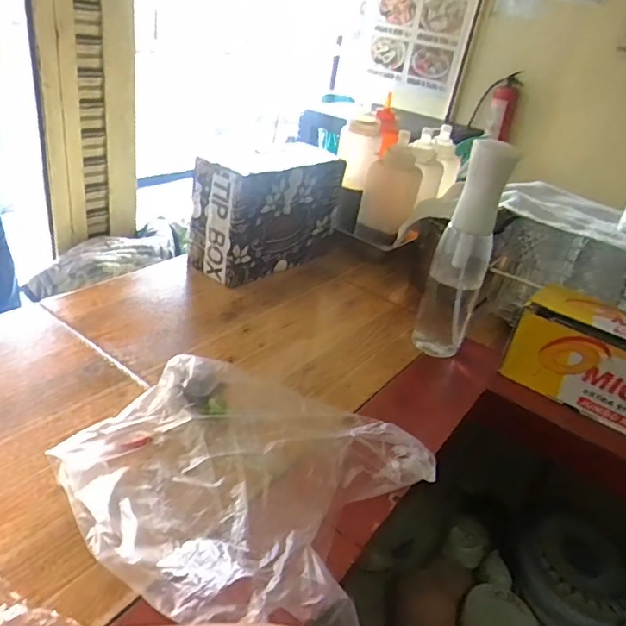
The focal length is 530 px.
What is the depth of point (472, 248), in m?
0.624
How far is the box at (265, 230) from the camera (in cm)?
82.9
